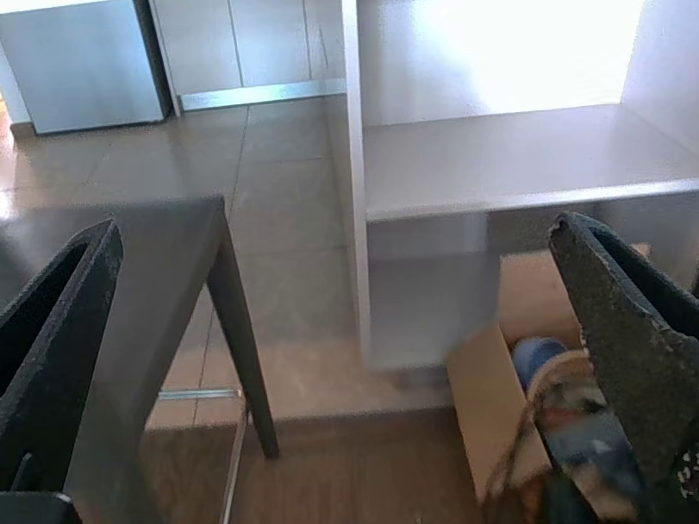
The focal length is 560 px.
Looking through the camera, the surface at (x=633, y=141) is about 99.9 centimeters away.
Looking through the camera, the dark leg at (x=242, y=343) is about 85.6 centimeters away.
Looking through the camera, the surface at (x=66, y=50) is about 228.1 centimeters away.
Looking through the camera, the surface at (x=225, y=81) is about 254.2 centimeters away.
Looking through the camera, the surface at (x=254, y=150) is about 213.8 centimeters away.
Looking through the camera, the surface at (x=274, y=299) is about 142.6 centimeters away.
